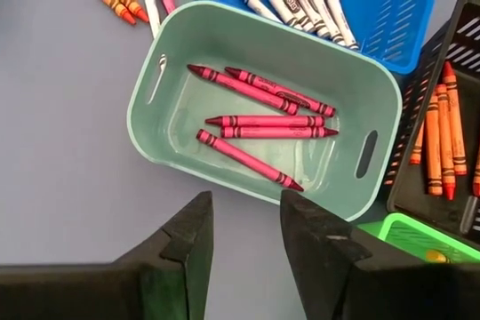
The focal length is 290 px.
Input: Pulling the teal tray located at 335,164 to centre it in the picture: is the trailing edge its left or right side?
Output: right
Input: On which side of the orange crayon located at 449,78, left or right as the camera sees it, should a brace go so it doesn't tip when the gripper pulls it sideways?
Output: left
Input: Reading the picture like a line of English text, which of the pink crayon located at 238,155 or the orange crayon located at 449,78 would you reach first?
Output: the pink crayon
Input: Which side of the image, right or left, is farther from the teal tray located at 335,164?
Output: left
